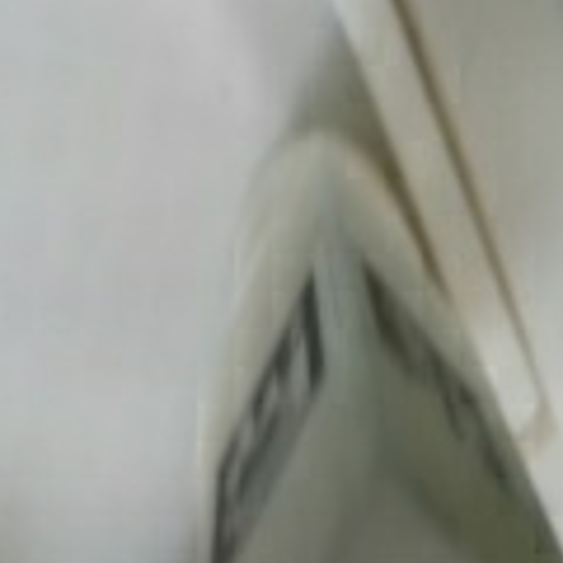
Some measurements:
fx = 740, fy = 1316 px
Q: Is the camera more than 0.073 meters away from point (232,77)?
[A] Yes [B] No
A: [A] Yes
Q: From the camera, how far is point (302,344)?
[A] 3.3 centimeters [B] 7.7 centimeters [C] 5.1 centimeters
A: [B] 7.7 centimeters
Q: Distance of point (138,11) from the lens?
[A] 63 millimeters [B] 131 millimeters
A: [B] 131 millimeters
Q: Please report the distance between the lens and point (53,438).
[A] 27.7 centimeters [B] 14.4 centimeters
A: [B] 14.4 centimeters
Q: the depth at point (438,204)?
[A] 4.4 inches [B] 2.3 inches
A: [A] 4.4 inches
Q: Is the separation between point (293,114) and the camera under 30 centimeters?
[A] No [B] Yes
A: [B] Yes
